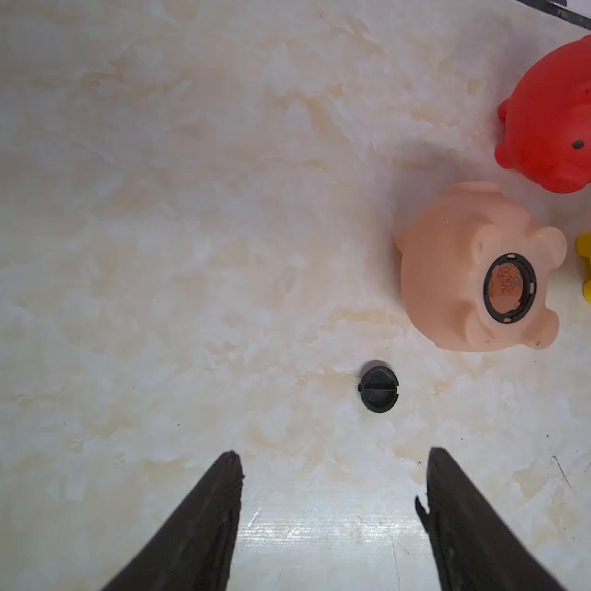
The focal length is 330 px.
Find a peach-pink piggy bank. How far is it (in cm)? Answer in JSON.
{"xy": [482, 255], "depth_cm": 20.7}
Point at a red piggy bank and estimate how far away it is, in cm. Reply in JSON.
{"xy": [577, 117], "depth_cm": 26.3}
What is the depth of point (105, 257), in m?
0.248
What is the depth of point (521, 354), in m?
0.328
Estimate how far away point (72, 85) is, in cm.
25.5
